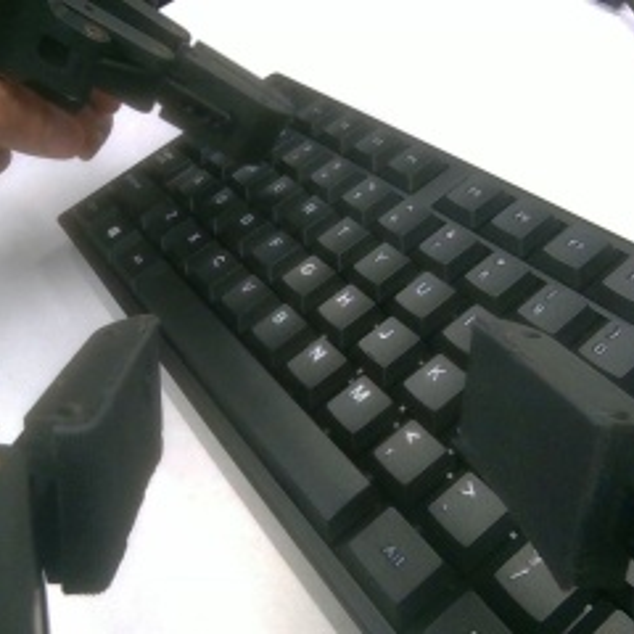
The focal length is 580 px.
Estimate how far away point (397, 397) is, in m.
0.157
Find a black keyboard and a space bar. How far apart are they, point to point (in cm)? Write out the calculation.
Black keyboard: at (318, 262), depth: about 19.0 cm
Space bar: at (326, 484), depth: about 14.5 cm
Gap in the image plane: about 6.0 cm
Depth gap = 19.0 - 14.5 = 4.5 cm
Straight-line distance = sqrt(gap in the image plane^2 + depth gap^2) = sqrt(6.0^2 + 4.5^2) = 7.5 cm
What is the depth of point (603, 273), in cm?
16.1
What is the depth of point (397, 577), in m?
0.127
